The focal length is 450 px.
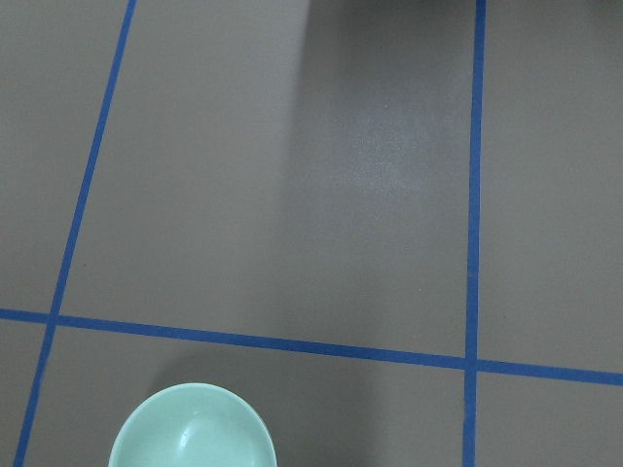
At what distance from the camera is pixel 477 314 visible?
0.398 meters

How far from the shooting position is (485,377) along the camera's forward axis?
38.4 centimetres

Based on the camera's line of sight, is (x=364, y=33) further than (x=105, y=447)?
Yes

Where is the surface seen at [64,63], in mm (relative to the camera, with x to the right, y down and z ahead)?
(-287, -196, 520)

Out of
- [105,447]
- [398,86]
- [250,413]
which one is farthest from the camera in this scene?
[398,86]

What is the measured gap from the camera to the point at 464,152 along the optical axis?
17.17 inches

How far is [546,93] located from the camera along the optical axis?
44.0 centimetres

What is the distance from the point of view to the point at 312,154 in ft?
1.491

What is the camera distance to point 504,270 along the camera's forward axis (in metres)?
0.404

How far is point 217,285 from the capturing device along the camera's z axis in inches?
17.02

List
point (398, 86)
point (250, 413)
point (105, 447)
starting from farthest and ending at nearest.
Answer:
point (398, 86) → point (105, 447) → point (250, 413)

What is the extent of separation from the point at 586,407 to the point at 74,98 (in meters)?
0.592

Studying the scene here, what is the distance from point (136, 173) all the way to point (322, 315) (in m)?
0.246

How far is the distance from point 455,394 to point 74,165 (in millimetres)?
445

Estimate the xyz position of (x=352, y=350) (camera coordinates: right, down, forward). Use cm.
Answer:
(3.7, 10.7, 40.2)

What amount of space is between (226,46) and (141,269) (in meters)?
0.260

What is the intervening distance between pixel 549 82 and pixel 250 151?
306 millimetres

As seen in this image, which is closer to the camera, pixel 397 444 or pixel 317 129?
pixel 397 444

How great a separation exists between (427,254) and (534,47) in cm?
24.3

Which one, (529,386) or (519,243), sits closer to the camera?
(529,386)

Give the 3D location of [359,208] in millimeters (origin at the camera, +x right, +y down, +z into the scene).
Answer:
(46, -23, 435)

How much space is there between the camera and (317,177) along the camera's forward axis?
1.469 feet

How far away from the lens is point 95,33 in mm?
525
